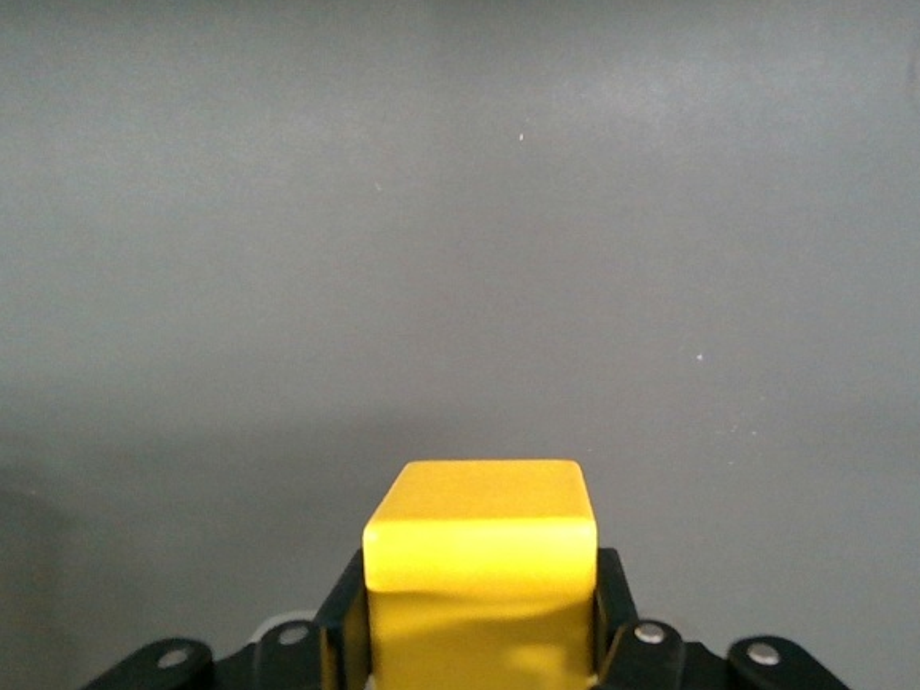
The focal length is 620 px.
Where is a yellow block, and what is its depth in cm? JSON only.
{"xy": [480, 547], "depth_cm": 12.7}
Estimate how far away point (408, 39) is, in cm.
47.5
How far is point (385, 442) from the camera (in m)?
0.553
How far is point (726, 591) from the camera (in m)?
0.581
